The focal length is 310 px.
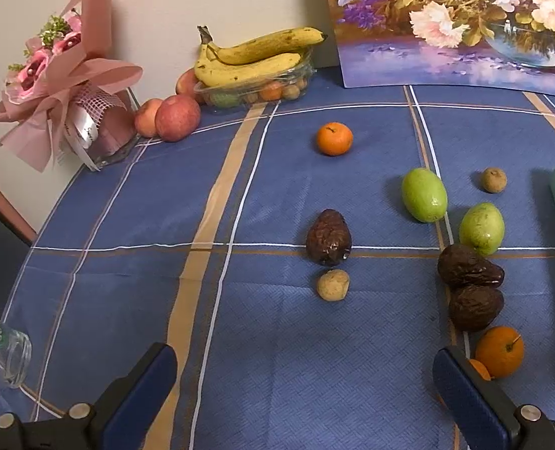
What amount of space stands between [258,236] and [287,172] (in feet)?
0.287

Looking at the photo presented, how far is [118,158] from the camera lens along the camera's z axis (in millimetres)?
499

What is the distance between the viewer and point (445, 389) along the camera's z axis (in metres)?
0.084

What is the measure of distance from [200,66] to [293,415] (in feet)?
1.596

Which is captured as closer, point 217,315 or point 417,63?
point 217,315

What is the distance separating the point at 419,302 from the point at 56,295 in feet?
1.415

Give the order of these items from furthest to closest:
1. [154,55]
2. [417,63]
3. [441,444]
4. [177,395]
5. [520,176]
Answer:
[154,55] → [417,63] → [520,176] → [177,395] → [441,444]

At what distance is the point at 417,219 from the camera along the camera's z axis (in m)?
0.245

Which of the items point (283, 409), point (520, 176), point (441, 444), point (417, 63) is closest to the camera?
point (441, 444)

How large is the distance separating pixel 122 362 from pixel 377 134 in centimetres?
36.6

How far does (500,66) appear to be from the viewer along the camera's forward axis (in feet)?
1.080

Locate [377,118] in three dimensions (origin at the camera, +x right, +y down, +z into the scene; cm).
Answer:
(12.2, -13.7, 35.7)

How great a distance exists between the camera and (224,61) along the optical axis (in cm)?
45.6

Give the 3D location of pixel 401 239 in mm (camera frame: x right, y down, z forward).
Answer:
(104, 11, 245)

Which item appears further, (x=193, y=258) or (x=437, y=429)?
(x=193, y=258)

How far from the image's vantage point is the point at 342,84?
0.444 m

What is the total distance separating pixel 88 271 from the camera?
34.1 centimetres

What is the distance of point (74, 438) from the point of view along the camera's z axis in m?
0.050

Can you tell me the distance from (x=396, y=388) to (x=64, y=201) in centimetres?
61.1

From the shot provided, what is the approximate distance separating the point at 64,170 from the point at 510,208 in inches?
29.19

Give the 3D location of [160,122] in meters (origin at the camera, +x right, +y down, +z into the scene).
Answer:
(-0.184, -0.163, 0.441)

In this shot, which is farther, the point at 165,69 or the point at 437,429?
the point at 165,69

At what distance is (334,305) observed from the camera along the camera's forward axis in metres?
0.227
